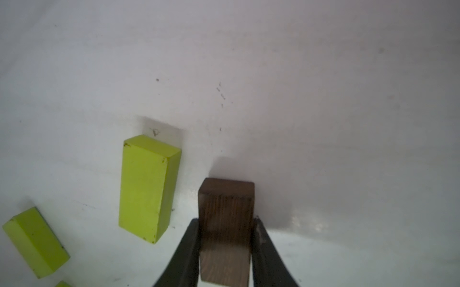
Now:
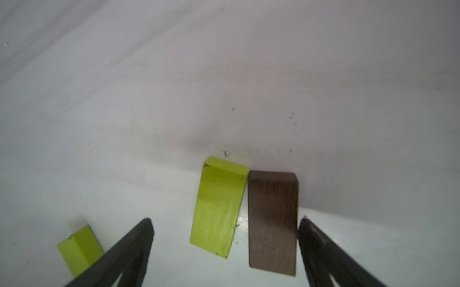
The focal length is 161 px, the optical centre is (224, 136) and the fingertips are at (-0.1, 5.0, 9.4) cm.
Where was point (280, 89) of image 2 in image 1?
[206, 54]
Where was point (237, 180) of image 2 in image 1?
[158, 162]
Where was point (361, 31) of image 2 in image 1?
out of view
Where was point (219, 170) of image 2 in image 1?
[140, 150]
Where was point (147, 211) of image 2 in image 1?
[89, 194]
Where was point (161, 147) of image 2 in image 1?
[89, 124]
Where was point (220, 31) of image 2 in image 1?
out of view
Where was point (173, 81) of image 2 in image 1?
[92, 46]
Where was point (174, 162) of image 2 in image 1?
[103, 142]
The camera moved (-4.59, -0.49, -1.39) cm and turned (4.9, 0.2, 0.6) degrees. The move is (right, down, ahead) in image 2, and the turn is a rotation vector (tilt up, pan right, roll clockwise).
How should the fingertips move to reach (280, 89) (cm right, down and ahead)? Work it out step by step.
In image 1: (206, 54)
Lens distortion: small
Corrected for the turn = (206, 54) rotated by (-4.9, -0.2, -0.6) degrees = (205, 71)
Parallax in x = 205 − 280 = -75 px
Pixels from centre = 205 − 224 = -19 px
Depth = (focal length × move right − pixels from centre × move ahead) / parallax = (161 × (-4.59) − (-19) × (-1.39)) / (-75) = (-738.99 − 26.41) / (-75) = -765.4 / (-75) = 10.2 cm
Right of the camera ≈ 3.5 cm
Down from the camera ≈ -2.7 cm
Offset = (right, down, depth) − fingertips = (3.5, -2.7, 10.2) − (-0.1, 5.0, 9.4) = (3.6, -7.7, 0.8) cm
If I closed now, would that point be between the fingertips? no
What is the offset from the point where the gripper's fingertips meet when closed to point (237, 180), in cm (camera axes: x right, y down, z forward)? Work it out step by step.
In image 1: (158, 162)
Lens distortion: small
Corrected for the turn = (158, 162) rotated by (-4.9, -0.2, -0.6) degrees = (157, 177)
Parallax in x = 157 − 237 = -80 px
Pixels from centre = 157 − 224 = -67 px
Depth = (focal length × move right − pixels from centre × move ahead) / parallax = (161 × (-4.59) − (-67) × (-1.39)) / (-80) = (-738.99 − 93.13) / (-80) = -832.12 / (-80) = 10.4 cm
Right of the camera = (x − centre x) × depth / focal length = (237 − 224) × 10.4 / 161 = 0.8 cm
Down from the camera = (y − centre y) × depth / focal length = (180 − 136) × 10.4 / 161 = 2.8 cm
Offset = (right, down, depth) − fingertips = (0.8, 2.8, 10.4) − (-0.1, 5.0, 9.4) = (0.9, -2.2, 1.0) cm
If I closed now, would that point be between the fingertips? no
